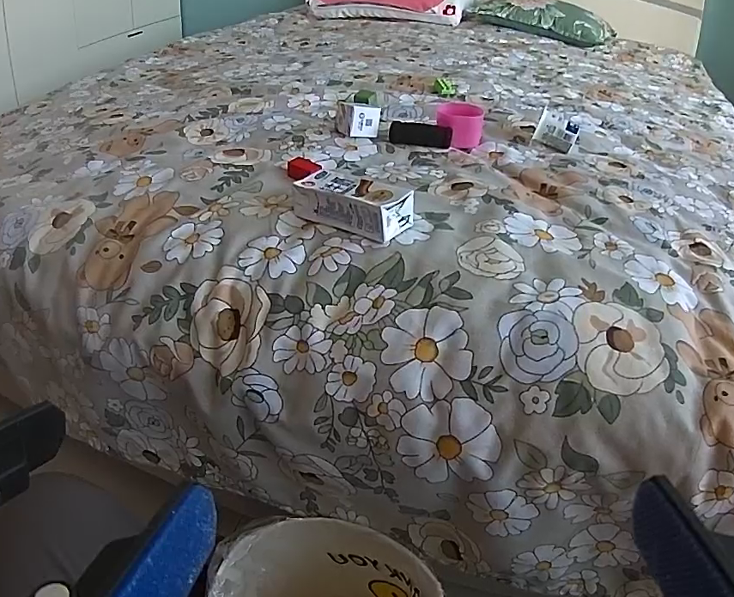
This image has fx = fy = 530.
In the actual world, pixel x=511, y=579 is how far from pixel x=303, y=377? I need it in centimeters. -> 29.1 cm.
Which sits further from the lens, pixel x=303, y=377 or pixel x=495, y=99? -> Pixel x=495, y=99.
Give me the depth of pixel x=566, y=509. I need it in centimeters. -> 39.4 cm.
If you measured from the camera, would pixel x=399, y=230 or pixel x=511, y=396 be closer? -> Pixel x=511, y=396.
